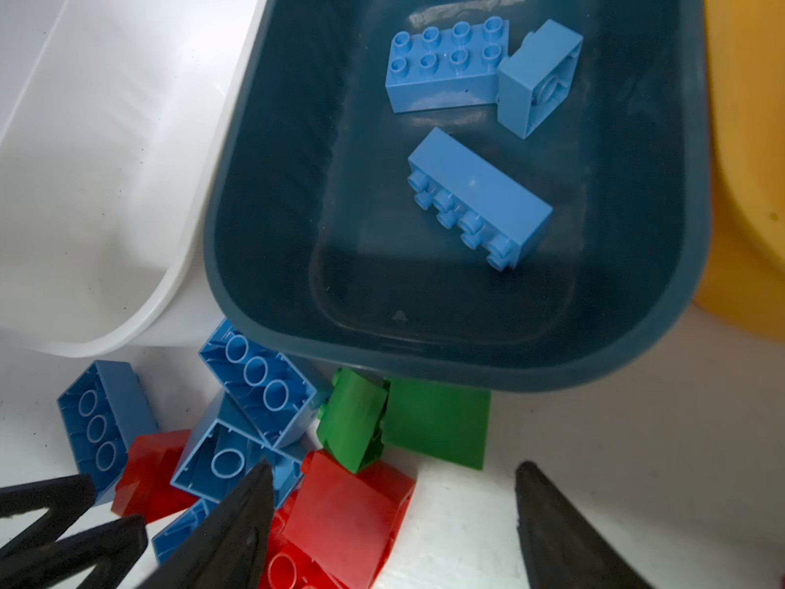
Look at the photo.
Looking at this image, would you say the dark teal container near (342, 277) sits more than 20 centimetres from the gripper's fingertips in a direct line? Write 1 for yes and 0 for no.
0
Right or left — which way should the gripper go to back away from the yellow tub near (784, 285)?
left
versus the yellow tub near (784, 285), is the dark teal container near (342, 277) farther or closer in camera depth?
farther
